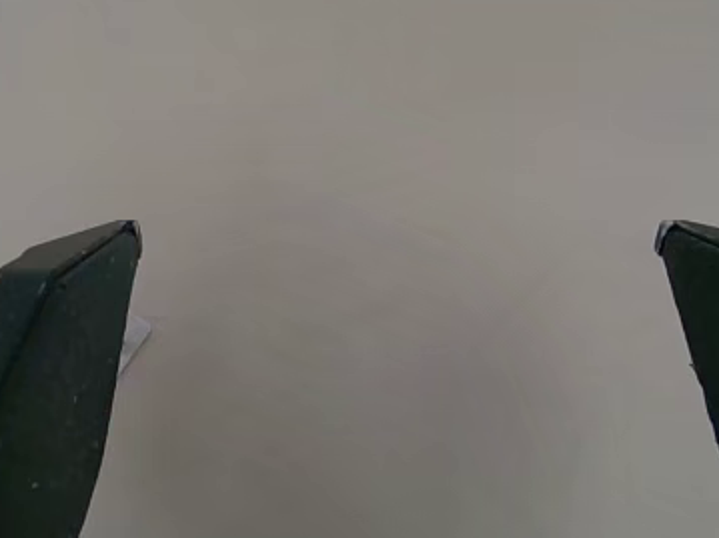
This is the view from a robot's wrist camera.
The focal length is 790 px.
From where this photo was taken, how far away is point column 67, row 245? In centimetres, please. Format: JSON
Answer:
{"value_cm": 9}
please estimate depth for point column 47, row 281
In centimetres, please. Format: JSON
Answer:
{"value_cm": 7}
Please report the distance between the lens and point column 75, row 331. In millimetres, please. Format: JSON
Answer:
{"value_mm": 79}
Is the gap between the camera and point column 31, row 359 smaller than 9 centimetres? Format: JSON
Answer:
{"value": true}
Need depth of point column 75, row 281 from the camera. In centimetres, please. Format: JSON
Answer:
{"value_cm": 8}
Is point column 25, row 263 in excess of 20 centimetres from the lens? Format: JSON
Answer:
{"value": false}
